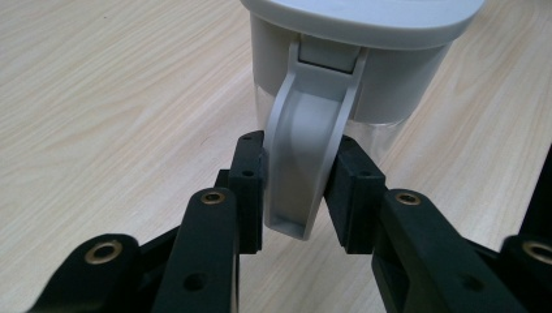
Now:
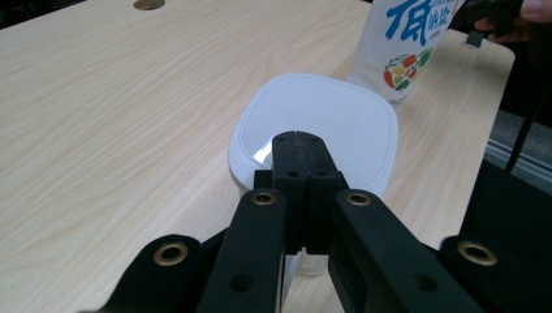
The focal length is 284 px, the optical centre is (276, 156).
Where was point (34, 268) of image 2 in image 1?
[54, 166]
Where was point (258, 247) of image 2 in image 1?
on the gripper
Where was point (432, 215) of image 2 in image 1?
[514, 129]
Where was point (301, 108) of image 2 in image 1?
out of view
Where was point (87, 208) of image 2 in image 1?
[108, 111]
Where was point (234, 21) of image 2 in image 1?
out of view
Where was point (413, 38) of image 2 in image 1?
out of view
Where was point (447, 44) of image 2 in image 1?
out of view
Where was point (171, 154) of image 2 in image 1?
[198, 60]
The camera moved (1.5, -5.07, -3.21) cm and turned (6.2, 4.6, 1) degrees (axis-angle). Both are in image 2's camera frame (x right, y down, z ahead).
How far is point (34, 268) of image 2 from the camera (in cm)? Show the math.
Match in image 1: (54, 166)
Lens distortion: small
With the camera's turn undone = (54, 166) rotated by (-6.2, -4.6, -1) degrees = (12, 203)
Parallax in y = 203 − 268 = -65 px
Pixels from centre = 203 − 156 = 47 px
Depth = (focal length × move down − pixels from centre × move ahead) / parallax = (284 × (-5.07) − 47 × (-3.21)) / (-65) = (-1439.88 − (-150.87)) / (-65) = -1289.01 / (-65) = 19.8 cm
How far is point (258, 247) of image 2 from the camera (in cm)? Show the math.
Match in image 1: it moves with the camera, so can't triangulate
Depth ≈ 5.8 cm
